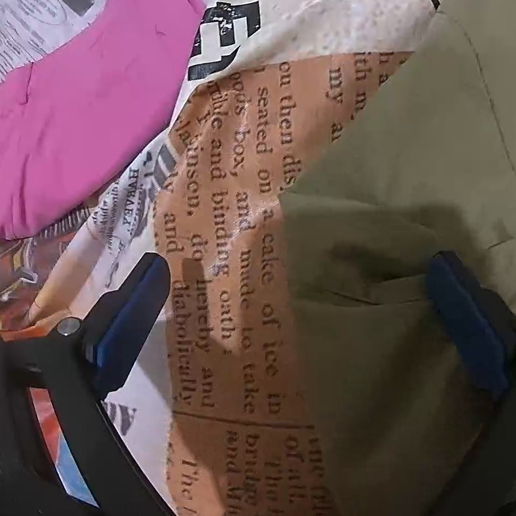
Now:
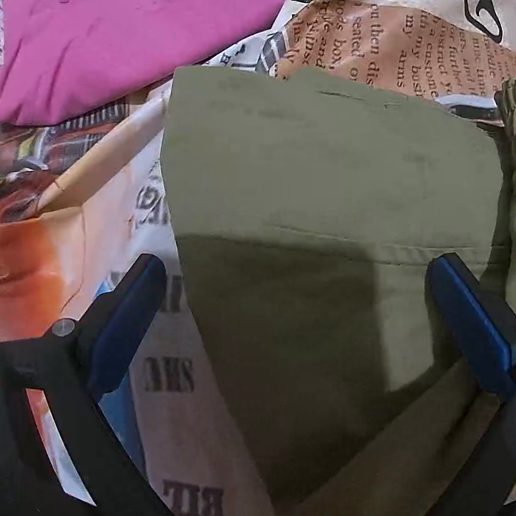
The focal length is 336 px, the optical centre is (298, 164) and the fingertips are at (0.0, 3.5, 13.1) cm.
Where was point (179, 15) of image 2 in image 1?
[111, 104]
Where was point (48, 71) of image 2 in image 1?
[15, 191]
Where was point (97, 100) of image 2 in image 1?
[59, 212]
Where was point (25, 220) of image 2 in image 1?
[26, 328]
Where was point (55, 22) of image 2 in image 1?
[18, 129]
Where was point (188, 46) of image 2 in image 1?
[121, 142]
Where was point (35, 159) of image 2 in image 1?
[26, 269]
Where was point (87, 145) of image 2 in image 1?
[60, 254]
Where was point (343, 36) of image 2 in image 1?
[246, 124]
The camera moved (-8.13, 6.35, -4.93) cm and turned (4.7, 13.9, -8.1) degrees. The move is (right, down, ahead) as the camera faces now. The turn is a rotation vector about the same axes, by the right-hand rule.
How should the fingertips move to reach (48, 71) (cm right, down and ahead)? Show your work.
Same point in image 1: (15, 191)
Lens distortion: too large to triangulate
Estimated depth: about 18.1 cm
Right of the camera: about -17.7 cm
Down from the camera: about -6.5 cm
Offset = (right, down, depth) - fingertips = (-17.7, -6.5, 18.1) - (0.0, 3.5, 13.1) = (-17.7, -10.0, 5.0) cm
If I closed now, would that point be between the fingertips? no
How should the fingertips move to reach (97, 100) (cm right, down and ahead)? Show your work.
Same point in image 1: (59, 212)
Lens distortion: too large to triangulate
Estimated depth: about 19.3 cm
Right of the camera: about -13.5 cm
Down from the camera: about -4.3 cm
Offset = (right, down, depth) - fingertips = (-13.5, -4.3, 19.3) - (0.0, 3.5, 13.1) = (-13.5, -7.8, 6.2) cm
If I closed now, would that point be between the fingertips? no
